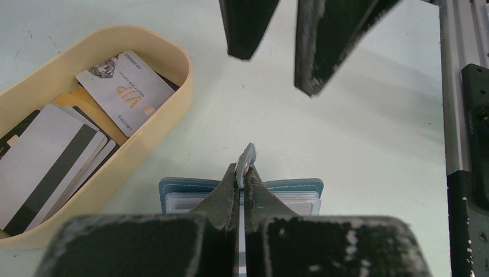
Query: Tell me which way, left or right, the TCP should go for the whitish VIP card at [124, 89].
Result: The answer is left.
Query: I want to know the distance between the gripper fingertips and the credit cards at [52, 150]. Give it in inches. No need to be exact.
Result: Around 6 in to the credit cards at [52, 150].
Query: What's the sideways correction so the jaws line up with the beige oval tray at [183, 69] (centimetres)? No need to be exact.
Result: Estimate: 5 cm left.
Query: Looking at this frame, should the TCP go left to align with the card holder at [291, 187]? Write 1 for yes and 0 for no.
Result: 0
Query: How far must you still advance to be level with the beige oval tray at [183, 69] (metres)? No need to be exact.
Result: 0.11 m ahead.
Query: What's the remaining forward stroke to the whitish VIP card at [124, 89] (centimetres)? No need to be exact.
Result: I'd say 9 cm.
